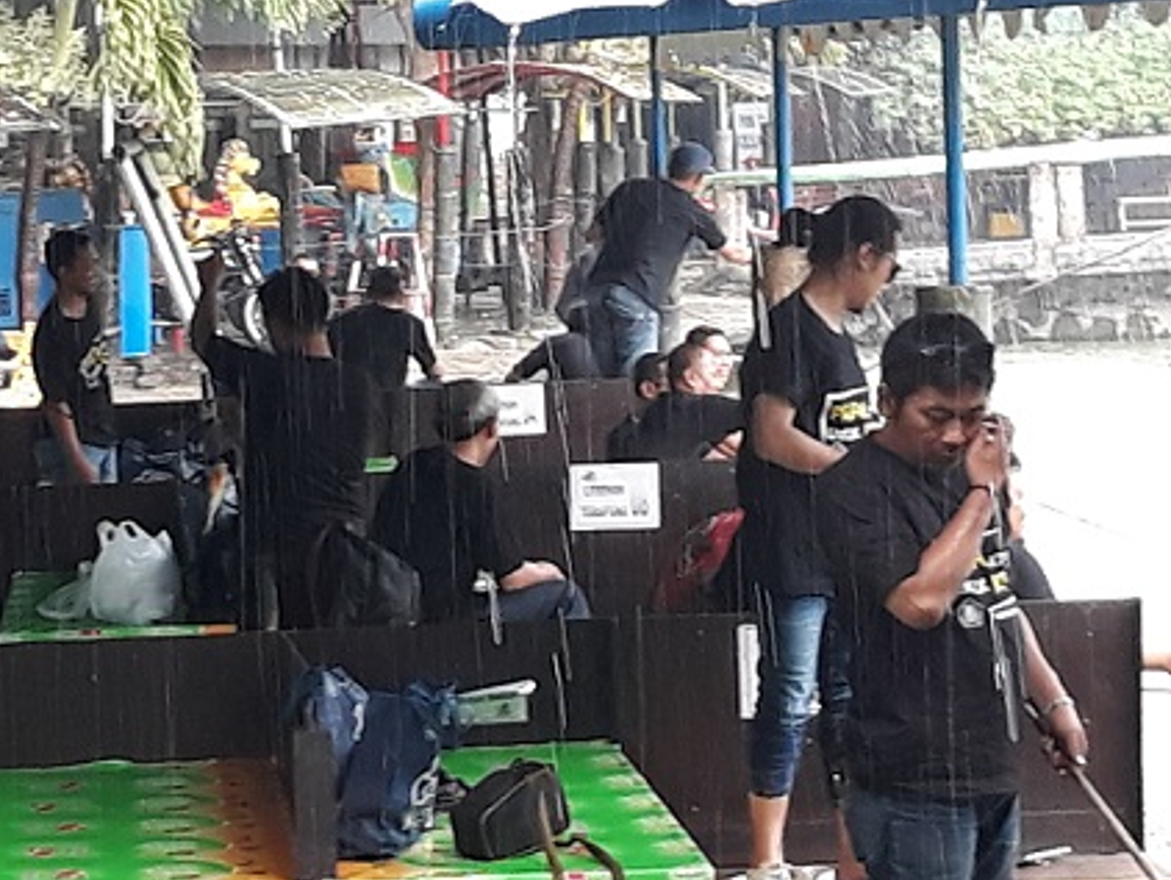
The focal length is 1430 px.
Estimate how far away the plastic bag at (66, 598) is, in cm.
436.3
